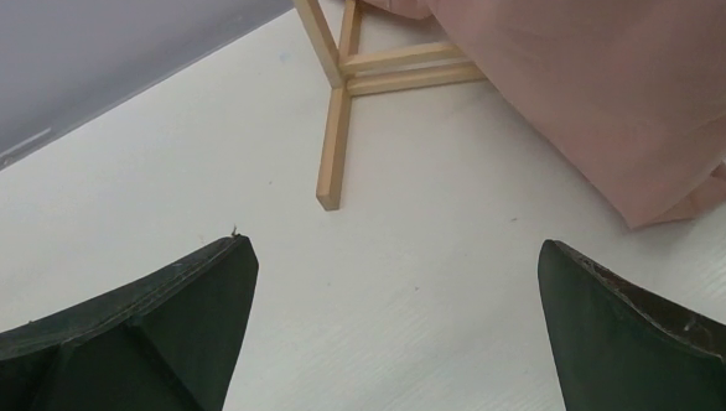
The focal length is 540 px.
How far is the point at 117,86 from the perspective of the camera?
652 mm

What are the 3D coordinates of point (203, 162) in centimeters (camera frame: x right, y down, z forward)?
(-15.2, -4.1, 53.2)

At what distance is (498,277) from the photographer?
0.383m

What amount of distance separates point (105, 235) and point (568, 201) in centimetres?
40.8

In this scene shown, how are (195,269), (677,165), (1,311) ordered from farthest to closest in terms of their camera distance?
(1,311), (677,165), (195,269)

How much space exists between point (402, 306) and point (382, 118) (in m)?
0.188

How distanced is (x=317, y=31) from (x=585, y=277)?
0.395 meters

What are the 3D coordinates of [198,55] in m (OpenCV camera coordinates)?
(-0.196, -0.181, 0.658)

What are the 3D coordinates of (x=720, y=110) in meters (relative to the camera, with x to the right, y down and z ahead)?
(0.181, -0.048, 0.255)

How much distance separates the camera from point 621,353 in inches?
3.36

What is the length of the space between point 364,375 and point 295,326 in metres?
0.068

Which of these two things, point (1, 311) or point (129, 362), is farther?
point (1, 311)

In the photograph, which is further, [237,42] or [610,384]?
[237,42]

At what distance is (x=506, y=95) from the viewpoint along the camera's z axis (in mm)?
369

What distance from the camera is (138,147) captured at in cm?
57.2

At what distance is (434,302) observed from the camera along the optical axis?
0.386m

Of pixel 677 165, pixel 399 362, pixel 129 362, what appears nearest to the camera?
pixel 129 362

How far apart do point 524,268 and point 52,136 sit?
1.776 ft

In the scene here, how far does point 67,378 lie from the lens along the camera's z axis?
0.246 feet

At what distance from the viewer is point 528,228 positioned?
1.304 ft

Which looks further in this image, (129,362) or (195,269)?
(195,269)

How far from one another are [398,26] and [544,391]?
0.395m

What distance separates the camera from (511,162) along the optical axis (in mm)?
433
